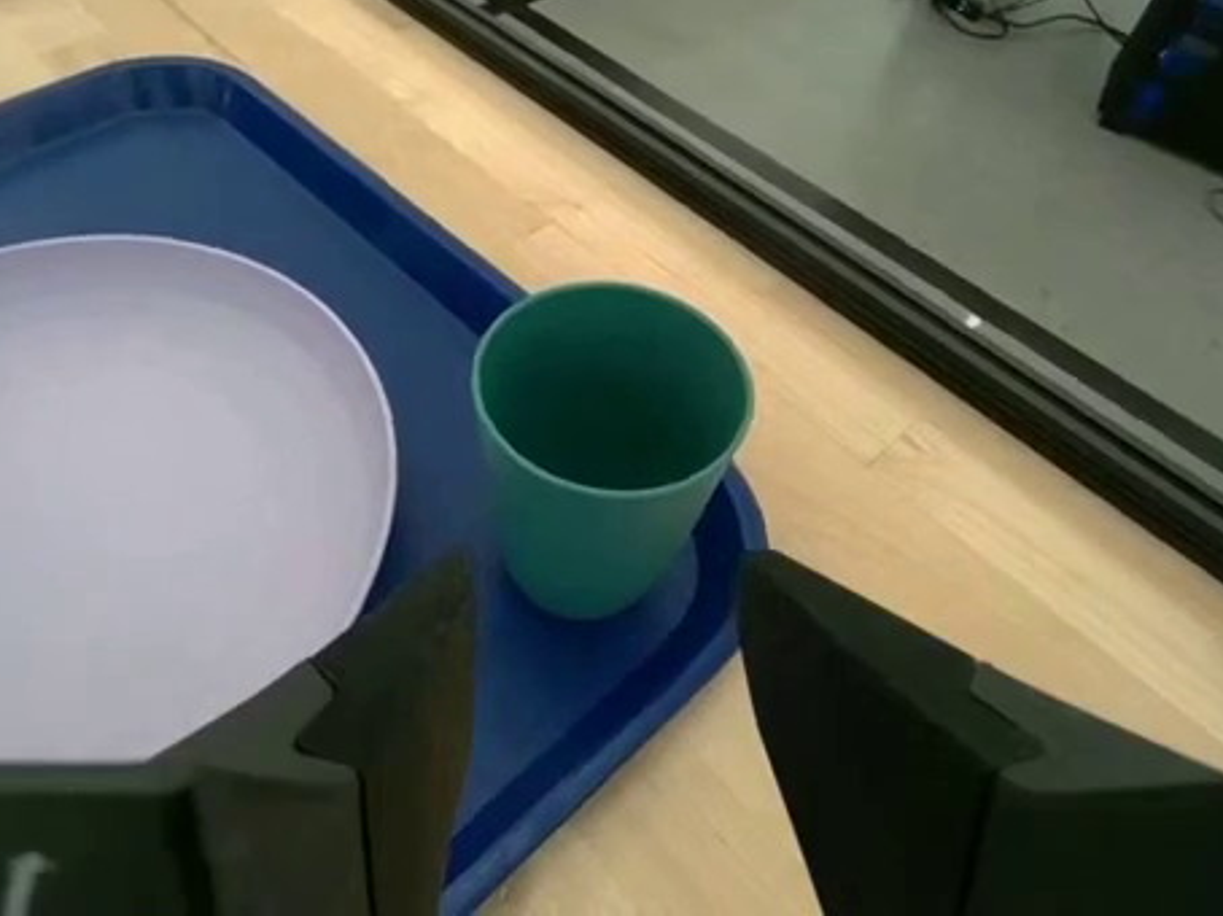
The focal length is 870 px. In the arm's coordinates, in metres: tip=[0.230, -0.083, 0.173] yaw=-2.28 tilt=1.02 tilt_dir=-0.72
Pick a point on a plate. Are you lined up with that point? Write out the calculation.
Plate: pixel (22, 502)
Going straight down, the gripper lands at: (547, 881)
Gap right in the picture ~ -0.191 m
Gap up in the picture ~ 0.123 m
Picture right, in the arm's axes = (cos(yaw), sin(yaw)) = (cos(-2.28), sin(-2.28)) = (-0.651, -0.759)
Picture up, in the arm's axes = (-sin(yaw), cos(yaw)) = (0.759, -0.651)
Move = gap right * picture right + gap up * picture up = -0.191 * (-0.651, -0.759) + 0.123 * (0.759, -0.651) = (0.218, 0.065) m
New position = tip + move = (0.230, -0.083) + (0.218, 0.065) = (0.448, -0.018) m
Distance to move = sqrt(0.218**2 + 0.065**2) = 0.227 m
Lined up (within 0.02 m)? 0.227 >= 0.02, so no
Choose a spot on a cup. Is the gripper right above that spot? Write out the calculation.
Cup: pixel (610, 381)
Going straight down, the gripper lands at: (547, 881)
Gap right in the picture ~ 0.020 m
Gap up in the picture ~ 0.136 m
Picture right, in the arm's axes = (cos(yaw), sin(yaw)) = (cos(-2.28), sin(-2.28)) = (-0.651, -0.759)
Picture up, in the arm's axes = (-sin(yaw), cos(yaw)) = (0.759, -0.651)
Move = gap right * picture right + gap up * picture up = 0.020 * (-0.651, -0.759) + 0.136 * (0.759, -0.651) = (0.090, -0.104) m
New position = tip + move = (0.230, -0.083) + (0.090, -0.104) = (0.320, -0.187) m
Distance to move = sqrt(0.090**2 + (-0.104)**2) = 0.138 m
Lined up (within 0.02 m)? 0.138 >= 0.02, so no
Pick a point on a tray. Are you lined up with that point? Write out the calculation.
Tray: pixel (154, 149)
Going straight down, the gripper lands at: (547, 881)
Gap right in the picture ~ -0.204 m
Gap up in the picture ~ 0.352 m
Picture right, in the arm's axes = (cos(yaw), sin(yaw)) = (cos(-2.28), sin(-2.28)) = (-0.651, -0.759)
Picture up, in the arm's axes = (-sin(yaw), cos(yaw)) = (0.759, -0.651)
Move = gap right * picture right + gap up * picture up = -0.204 * (-0.651, -0.759) + 0.352 * (0.759, -0.651) = (0.400, -0.074) m
New position = tip + move = (0.230, -0.083) + (0.400, -0.074) = (0.630, -0.157) m
Distance to move = sqrt(0.400**2 + (-0.074)**2) = 0.407 m
Lined up (within 0.02 m)? 0.407 >= 0.02, so no
